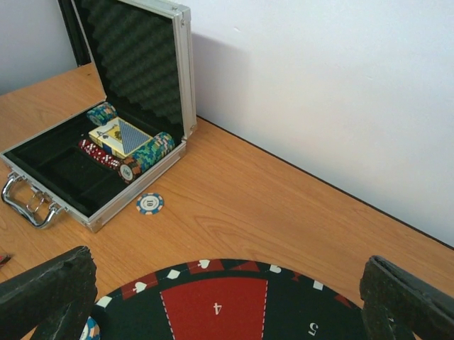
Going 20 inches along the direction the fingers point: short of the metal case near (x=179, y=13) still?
No.
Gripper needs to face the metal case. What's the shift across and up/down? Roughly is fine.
2 inches to the left; 3 inches up.
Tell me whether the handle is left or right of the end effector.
Left.
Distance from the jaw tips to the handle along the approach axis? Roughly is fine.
Approx. 11 inches.
